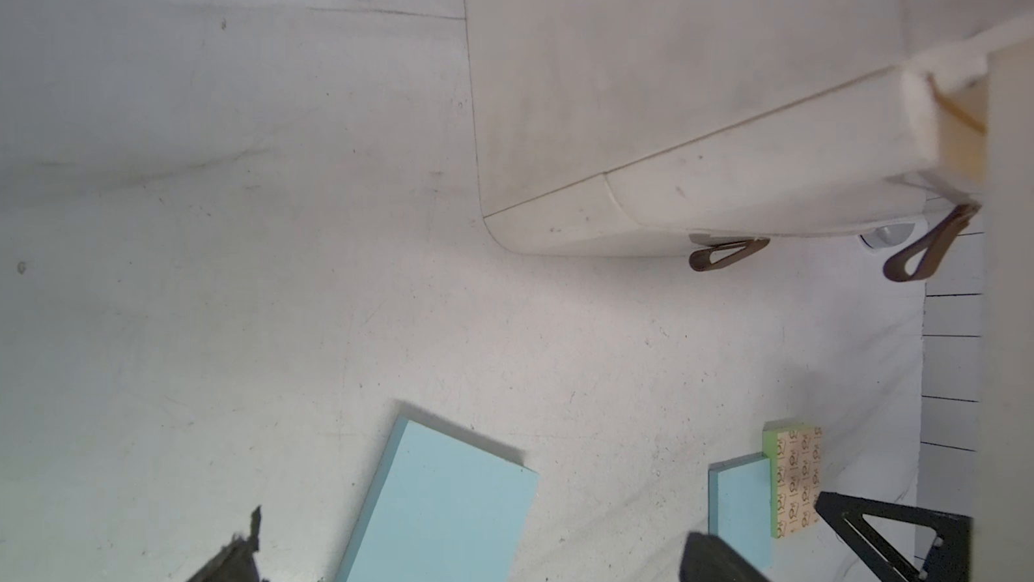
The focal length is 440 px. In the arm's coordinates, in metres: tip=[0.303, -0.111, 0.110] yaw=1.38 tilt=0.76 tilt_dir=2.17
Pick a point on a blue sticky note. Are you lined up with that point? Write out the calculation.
Blue sticky note: at (437, 531)
Spot straight below the gripper: (328, 450)
Offset right in the image ~ 0.045 m
Offset up in the image ~ -0.037 m
Image right, in the arm's axes = (cos(yaw), sin(yaw)) = (cos(1.38), sin(1.38)) = (0.190, 0.982)
Image up, in the arm's axes = (-sin(yaw), cos(yaw)) = (-0.982, 0.190)
Move = offset right * image right + offset up * image up = 0.045 * (0.190, 0.982) + (-0.037) * (-0.982, 0.190) = (0.045, 0.037) m
New position = tip + move = (0.303, -0.111) + (0.045, 0.037) = (0.348, -0.074) m
Length of the move = sqrt(0.045**2 + 0.037**2) = 0.058 m
Lined up (within 0.02 m)? 0.058 >= 0.02, so no
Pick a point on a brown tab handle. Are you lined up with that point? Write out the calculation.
Brown tab handle: at (702, 262)
Spot straight below the gripper: (328, 450)
Offset right in the image ~ 0.215 m
Offset up in the image ~ 0.081 m
Image right, in the arm's axes = (cos(yaw), sin(yaw)) = (cos(1.38), sin(1.38)) = (0.190, 0.982)
Image up, in the arm's axes = (-sin(yaw), cos(yaw)) = (-0.982, 0.190)
Move = offset right * image right + offset up * image up = 0.215 * (0.190, 0.982) + 0.081 * (-0.982, 0.190) = (-0.039, 0.227) m
New position = tip + move = (0.303, -0.111) + (-0.039, 0.227) = (0.264, 0.116) m
Length of the move = sqrt((-0.039)**2 + 0.227**2) = 0.230 m
Lined up (within 0.02 m)? 0.230 >= 0.02, so no
